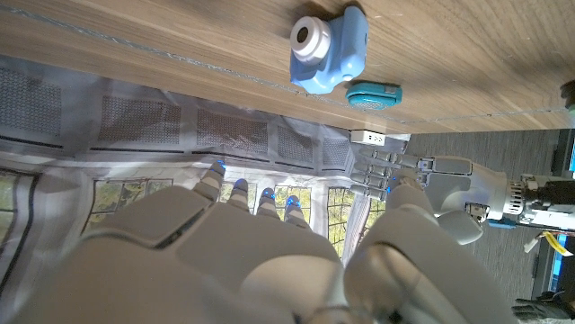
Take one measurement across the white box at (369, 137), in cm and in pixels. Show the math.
True size ≈ 15.4 cm
Endpoints: (351, 135), (385, 139)
Apparent size = √((385 − 351)² + (139 − 135)²) = 34 px
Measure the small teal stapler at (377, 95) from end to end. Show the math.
True size ≈ 9.0 cm
Endpoints: (347, 92), (401, 99)
Apparent size = √((401 − 347)² + (99 − 92)²) = 54 px
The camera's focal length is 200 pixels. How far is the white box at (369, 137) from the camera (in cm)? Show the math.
Depth = focal length × true size ÷ apparent size = 200 × 15.4 ÷ 34 = 90.6 cm
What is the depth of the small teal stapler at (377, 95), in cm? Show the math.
Depth = focal length × true size ÷ apparent size = 200 × 9.0 ÷ 54 = 33.3 cm
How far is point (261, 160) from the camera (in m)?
0.620
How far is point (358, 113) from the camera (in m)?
0.552
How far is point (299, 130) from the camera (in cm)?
73.6
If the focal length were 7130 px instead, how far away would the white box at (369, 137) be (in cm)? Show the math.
Depth = focal length × true size ÷ apparent size = 7130 × 15.4 ÷ 34 = 3229.5 cm
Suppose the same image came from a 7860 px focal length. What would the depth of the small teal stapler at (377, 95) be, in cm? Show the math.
Depth = focal length × true size ÷ apparent size = 7860 × 9.0 ÷ 54 = 1310.0 cm
